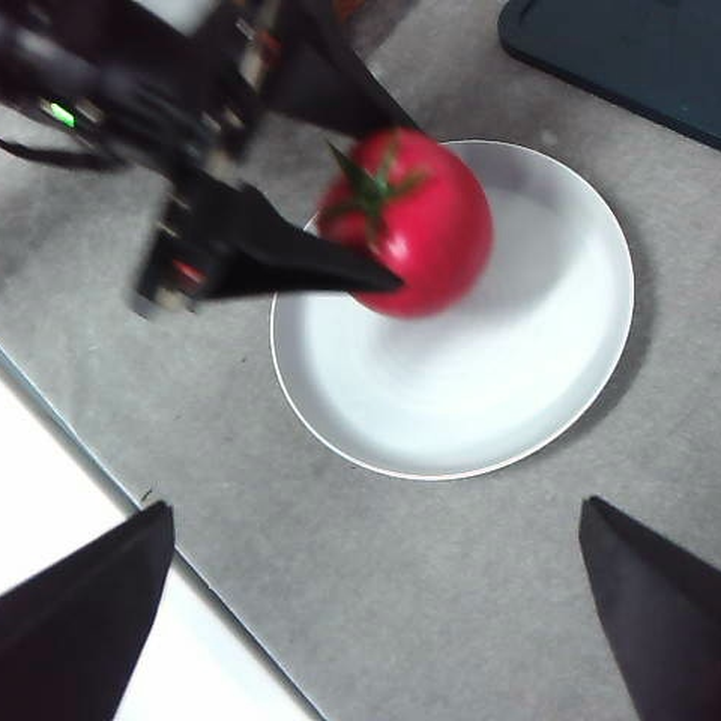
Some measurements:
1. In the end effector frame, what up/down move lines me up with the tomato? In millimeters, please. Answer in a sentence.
Aligning the fingers with the tomato, as seen in the wrist camera, takes a vertical move of 23 mm up.
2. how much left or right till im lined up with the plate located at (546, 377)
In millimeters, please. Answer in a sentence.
The arm's lateral step to align the jaws with the plate is 81 mm right.
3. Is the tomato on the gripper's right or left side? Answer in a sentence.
Compared with the jaws, the tomato is off to the right.
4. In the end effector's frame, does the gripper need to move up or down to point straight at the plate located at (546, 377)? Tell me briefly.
It's down in the gripper's frame.
